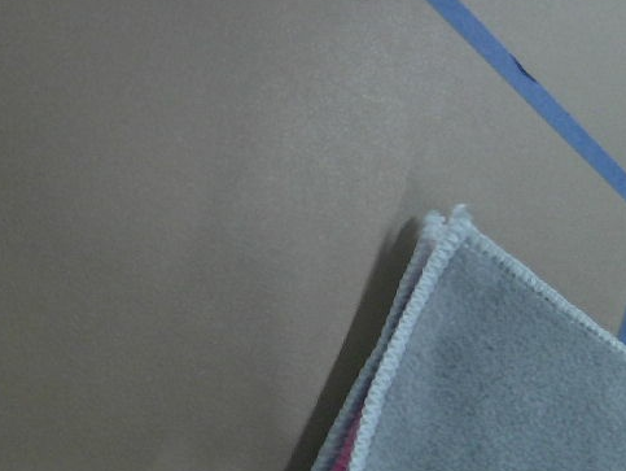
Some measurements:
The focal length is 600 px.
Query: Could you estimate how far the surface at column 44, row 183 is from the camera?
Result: around 5.6 inches
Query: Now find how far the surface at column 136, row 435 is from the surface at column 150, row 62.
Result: around 3.7 inches
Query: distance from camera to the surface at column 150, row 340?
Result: around 6.0 inches
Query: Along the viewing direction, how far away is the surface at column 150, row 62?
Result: around 6.1 inches
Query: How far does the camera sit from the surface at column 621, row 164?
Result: around 9.8 inches
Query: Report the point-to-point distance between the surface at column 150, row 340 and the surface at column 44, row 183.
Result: around 1.8 inches
